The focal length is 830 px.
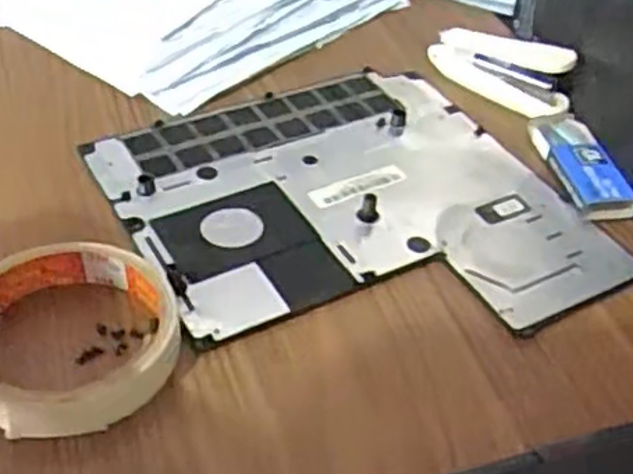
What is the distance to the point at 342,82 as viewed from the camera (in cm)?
51.4

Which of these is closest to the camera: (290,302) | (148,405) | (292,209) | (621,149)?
(148,405)

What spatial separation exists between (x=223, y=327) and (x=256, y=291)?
0.081ft

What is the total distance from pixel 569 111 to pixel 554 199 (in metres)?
0.08

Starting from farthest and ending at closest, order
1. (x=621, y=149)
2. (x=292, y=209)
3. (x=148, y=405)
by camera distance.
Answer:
(x=621, y=149) > (x=292, y=209) > (x=148, y=405)

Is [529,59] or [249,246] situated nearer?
[249,246]

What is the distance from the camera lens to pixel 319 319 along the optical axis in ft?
1.23

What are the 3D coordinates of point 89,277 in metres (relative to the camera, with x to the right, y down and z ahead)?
(-0.103, 0.018, 0.384)

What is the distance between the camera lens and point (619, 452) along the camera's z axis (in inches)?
11.39

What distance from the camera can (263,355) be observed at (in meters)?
0.36

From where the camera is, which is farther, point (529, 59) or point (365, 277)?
point (529, 59)

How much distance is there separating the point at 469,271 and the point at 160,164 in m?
0.17

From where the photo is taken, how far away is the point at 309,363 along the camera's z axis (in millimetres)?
365

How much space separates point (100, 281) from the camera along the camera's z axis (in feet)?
1.26

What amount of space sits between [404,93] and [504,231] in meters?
0.13

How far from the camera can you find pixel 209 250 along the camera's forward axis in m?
0.40

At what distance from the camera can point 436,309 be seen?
0.38 metres

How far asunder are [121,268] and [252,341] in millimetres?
69

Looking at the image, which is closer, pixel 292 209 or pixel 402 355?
pixel 402 355

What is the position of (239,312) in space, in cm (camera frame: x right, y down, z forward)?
(-3.4, 3.3, 36.9)

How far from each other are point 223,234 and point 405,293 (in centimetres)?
9.3

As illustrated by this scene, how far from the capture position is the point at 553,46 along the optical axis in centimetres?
48.8

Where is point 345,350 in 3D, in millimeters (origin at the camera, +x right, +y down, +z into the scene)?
(13, 50, 368)
